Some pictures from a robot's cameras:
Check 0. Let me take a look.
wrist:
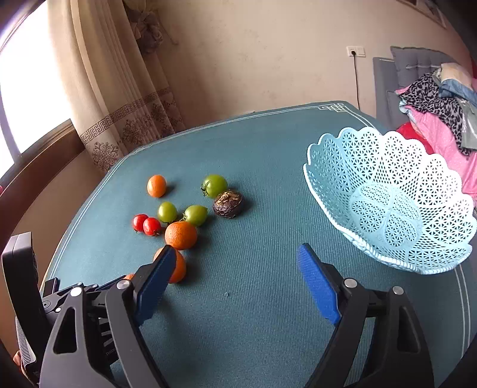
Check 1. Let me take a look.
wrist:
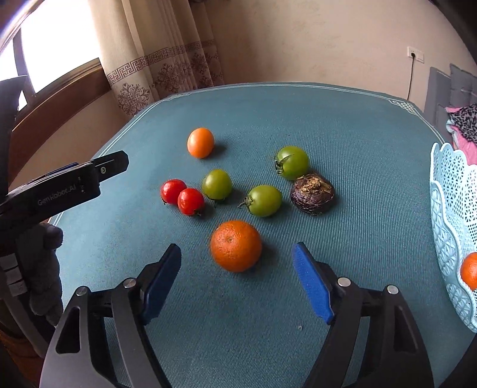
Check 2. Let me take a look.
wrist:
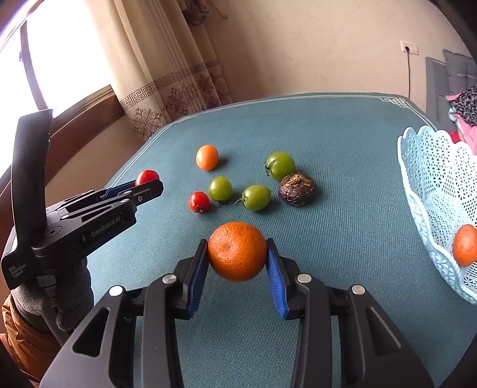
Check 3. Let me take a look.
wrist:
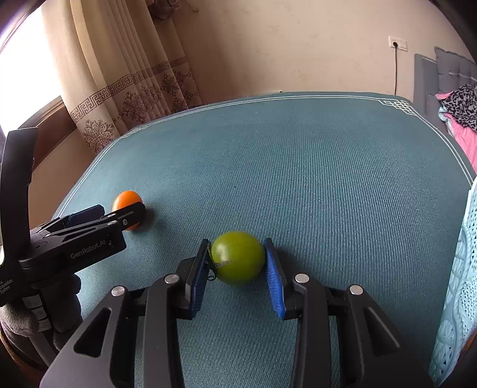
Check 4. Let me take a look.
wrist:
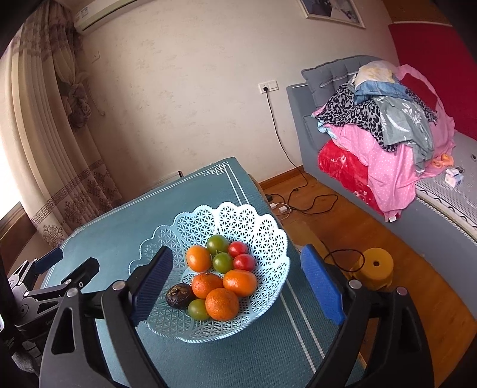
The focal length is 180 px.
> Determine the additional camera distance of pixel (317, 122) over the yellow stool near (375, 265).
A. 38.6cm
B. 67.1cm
B. 67.1cm
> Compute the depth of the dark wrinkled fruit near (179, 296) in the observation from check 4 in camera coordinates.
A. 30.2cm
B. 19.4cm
B. 19.4cm
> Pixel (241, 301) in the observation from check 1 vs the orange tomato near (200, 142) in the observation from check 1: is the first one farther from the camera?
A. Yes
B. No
B. No
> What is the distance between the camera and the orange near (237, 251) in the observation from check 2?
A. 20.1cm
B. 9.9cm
B. 9.9cm
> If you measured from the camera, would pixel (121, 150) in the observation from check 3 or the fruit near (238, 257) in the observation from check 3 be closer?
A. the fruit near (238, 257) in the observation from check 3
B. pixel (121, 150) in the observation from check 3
A. the fruit near (238, 257) in the observation from check 3
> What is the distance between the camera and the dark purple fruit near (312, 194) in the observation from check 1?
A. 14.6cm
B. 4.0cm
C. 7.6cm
A. 14.6cm
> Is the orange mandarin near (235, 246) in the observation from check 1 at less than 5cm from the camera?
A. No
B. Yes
A. No
